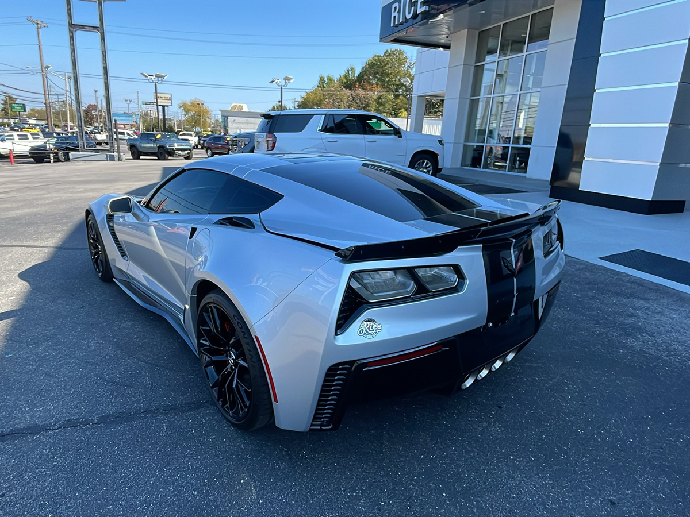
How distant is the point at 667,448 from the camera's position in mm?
2298

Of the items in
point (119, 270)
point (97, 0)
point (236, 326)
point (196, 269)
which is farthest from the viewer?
point (97, 0)

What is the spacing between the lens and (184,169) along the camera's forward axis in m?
3.50

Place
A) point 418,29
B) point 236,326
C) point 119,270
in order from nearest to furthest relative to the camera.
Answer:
point 236,326 < point 119,270 < point 418,29

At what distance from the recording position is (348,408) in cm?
197

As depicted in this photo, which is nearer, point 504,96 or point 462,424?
point 462,424

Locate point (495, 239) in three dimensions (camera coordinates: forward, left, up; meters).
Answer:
(2.07, -0.68, 0.08)

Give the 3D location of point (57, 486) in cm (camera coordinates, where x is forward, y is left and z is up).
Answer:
(198, 126, -100)

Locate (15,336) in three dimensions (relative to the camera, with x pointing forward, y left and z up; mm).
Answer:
(3392, 2486, -587)

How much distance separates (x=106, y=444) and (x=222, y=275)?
102cm

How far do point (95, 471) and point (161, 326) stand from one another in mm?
1599

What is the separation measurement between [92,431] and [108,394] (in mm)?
347

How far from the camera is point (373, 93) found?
65997 mm

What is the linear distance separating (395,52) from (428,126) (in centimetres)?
4181

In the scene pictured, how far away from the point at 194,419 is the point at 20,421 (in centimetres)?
91

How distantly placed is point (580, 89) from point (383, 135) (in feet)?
14.2

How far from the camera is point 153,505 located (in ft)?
6.21

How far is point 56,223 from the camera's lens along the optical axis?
7.53 meters

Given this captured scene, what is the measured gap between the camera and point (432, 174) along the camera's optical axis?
40.5 ft

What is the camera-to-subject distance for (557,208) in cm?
280

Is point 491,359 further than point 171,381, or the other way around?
point 171,381

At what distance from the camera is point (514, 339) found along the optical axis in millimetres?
2298

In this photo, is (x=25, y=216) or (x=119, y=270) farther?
(x=25, y=216)
